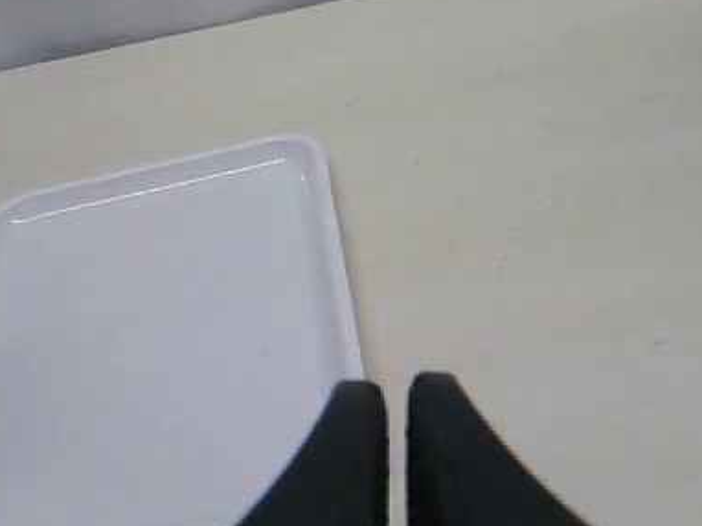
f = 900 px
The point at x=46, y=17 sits 0.70 m from the camera.
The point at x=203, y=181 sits 0.53 m from the camera.
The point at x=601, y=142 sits 0.48 m from the camera.
